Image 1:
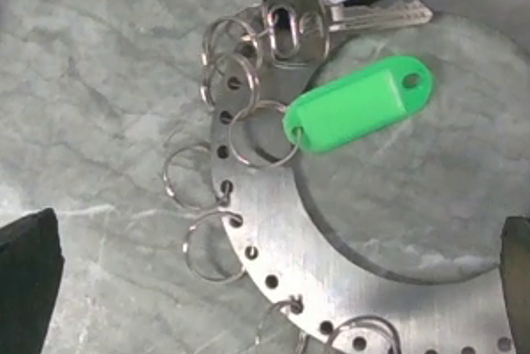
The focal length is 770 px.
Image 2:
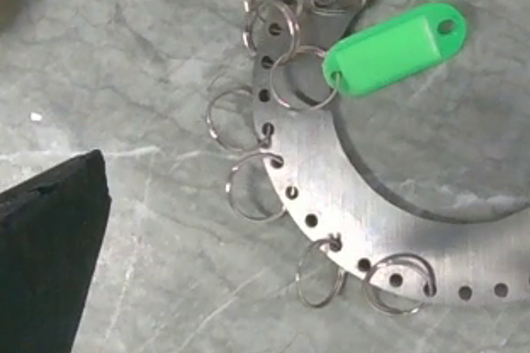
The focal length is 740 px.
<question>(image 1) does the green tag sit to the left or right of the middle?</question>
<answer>right</answer>
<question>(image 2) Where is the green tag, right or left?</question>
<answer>right</answer>
